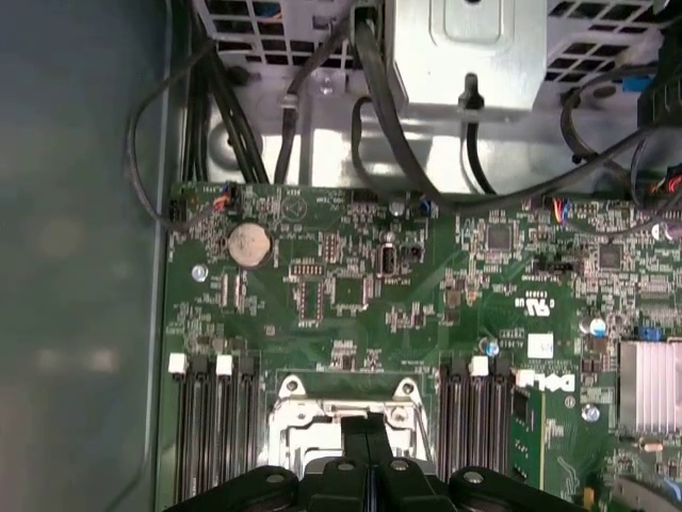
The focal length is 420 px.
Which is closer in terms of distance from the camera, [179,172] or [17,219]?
[17,219]

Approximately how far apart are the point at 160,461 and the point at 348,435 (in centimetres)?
11.4

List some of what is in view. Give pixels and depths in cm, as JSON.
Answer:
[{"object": "motherboard", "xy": [352, 277], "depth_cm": 20.7}]

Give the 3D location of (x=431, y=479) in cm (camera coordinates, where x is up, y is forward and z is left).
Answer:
(-5.4, 10.4, -2.3)

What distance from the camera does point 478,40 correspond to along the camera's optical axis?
0.424 feet

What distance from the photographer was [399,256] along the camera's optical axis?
0.207 metres

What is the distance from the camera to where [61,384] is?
126mm

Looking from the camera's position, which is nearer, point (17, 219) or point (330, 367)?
point (17, 219)

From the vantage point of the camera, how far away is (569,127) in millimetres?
200

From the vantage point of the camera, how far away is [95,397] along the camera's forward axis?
5.74 inches

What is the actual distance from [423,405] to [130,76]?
19.2cm

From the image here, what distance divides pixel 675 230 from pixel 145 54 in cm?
26.5

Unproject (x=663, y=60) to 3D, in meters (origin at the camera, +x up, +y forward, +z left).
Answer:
(0.079, 0.166, -0.129)

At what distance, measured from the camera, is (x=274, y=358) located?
20.3 cm

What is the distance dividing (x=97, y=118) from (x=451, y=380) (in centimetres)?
18.1

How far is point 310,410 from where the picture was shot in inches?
7.77

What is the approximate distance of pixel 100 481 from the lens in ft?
0.498
